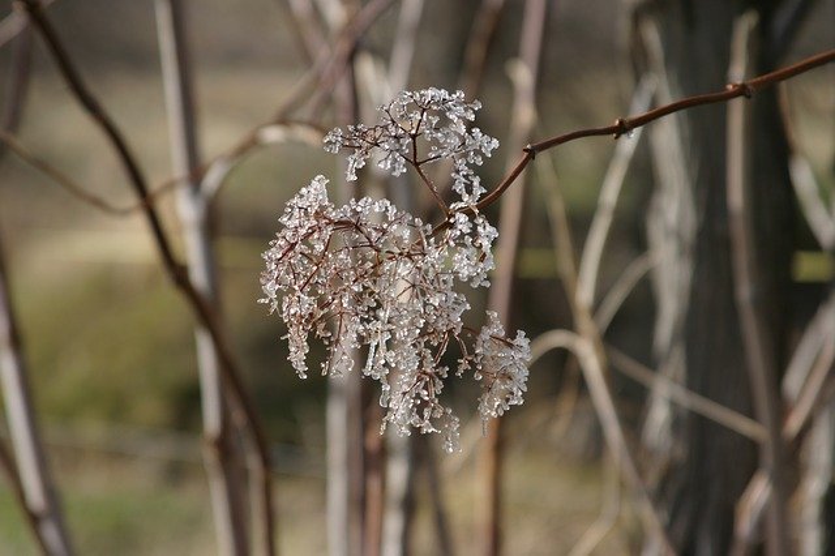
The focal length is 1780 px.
Operator: will need to grip the bare twig near (746, 298), how wide is it
(Unit: millimeters) A rough figure will do. Reply in plain English.
Robot: Just about 11 millimeters.
Operator: Depth of the slender stalk near (611, 199) from the viewer, in millimeters? A rough figure will do. Reply in plain English.
Robot: Approximately 865 millimeters.
